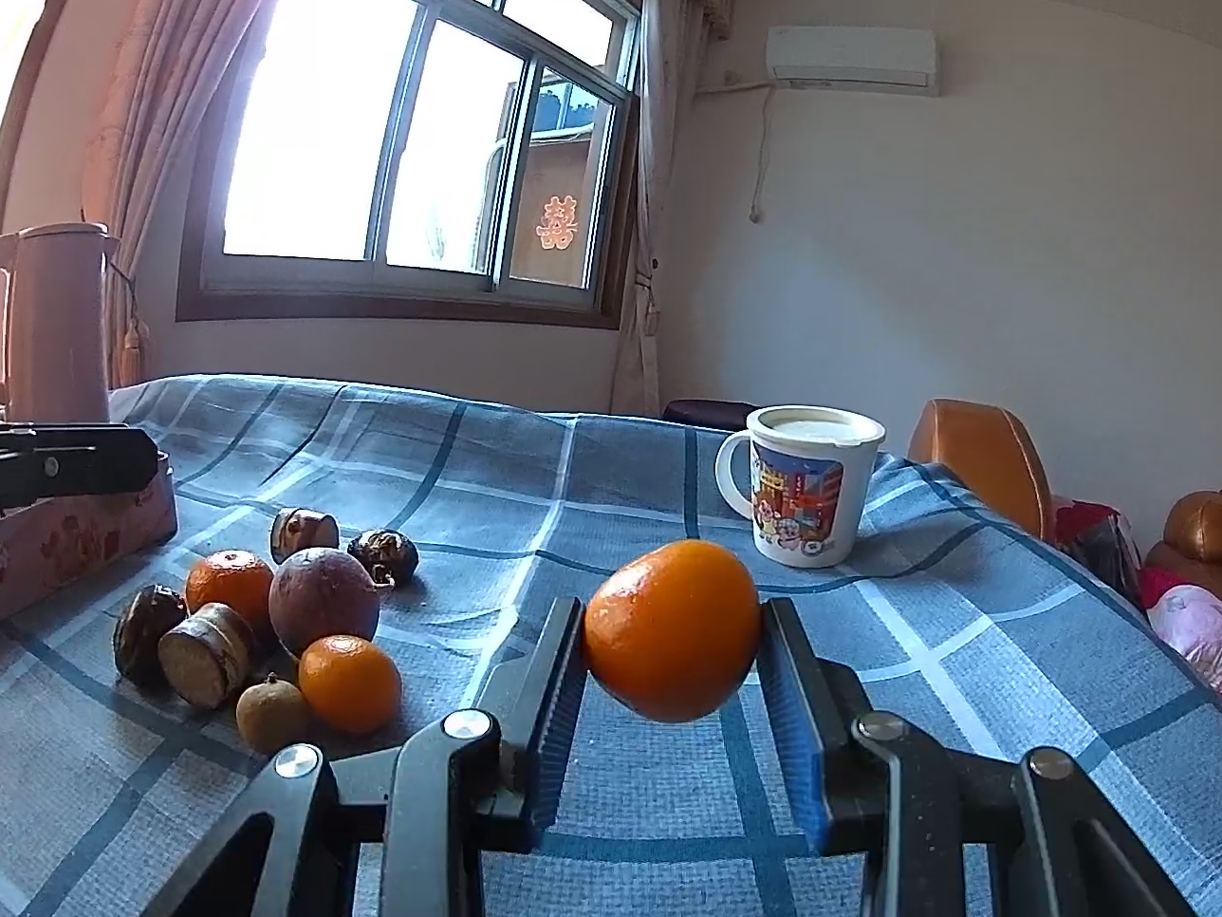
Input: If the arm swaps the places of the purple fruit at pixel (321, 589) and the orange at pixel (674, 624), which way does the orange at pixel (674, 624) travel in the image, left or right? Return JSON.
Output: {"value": "left"}
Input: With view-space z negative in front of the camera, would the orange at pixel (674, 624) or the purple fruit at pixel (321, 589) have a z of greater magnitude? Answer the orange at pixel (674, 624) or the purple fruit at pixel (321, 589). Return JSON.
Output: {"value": "the purple fruit"}
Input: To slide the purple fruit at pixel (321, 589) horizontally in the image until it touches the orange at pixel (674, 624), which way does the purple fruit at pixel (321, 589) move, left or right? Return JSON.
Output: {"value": "right"}
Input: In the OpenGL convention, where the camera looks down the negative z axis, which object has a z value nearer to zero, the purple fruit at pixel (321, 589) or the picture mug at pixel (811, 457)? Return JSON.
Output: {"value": "the purple fruit"}
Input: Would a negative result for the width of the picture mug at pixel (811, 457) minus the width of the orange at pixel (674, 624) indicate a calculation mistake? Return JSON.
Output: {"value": "yes"}
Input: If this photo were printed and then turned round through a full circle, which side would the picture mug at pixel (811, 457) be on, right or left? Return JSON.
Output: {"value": "right"}
